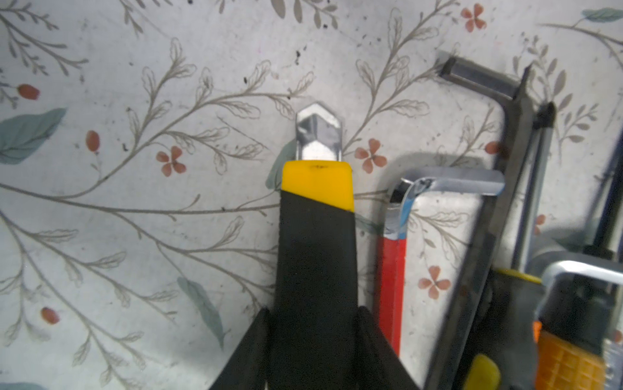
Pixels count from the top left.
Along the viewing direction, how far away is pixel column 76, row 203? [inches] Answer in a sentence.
Along the camera's viewing axis, pixel column 76, row 203 is 3.6 in out.
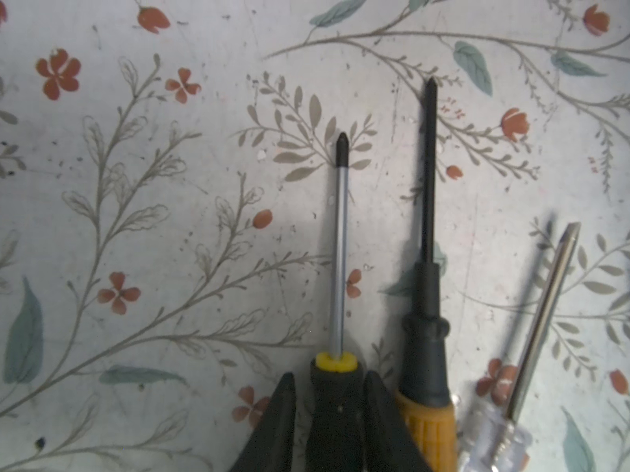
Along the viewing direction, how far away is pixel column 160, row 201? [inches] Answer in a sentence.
Along the camera's viewing axis, pixel column 160, row 201 is 4.0 in out.
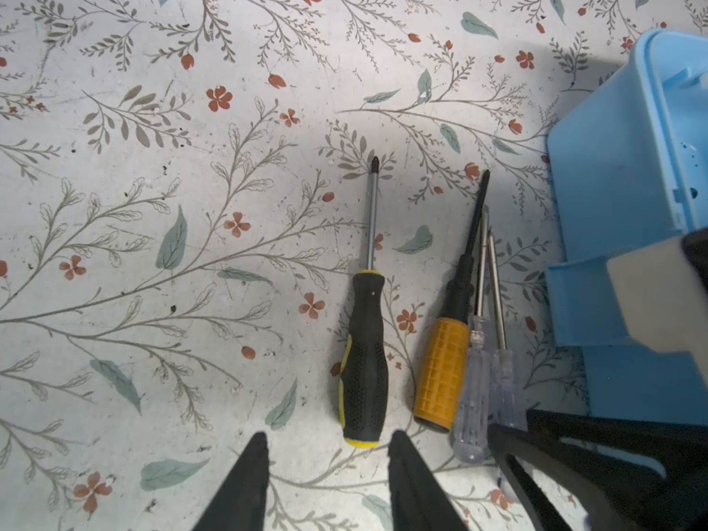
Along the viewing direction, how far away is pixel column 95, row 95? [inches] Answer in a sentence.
Along the camera's viewing axis, pixel column 95, row 95 is 7.0 in out.
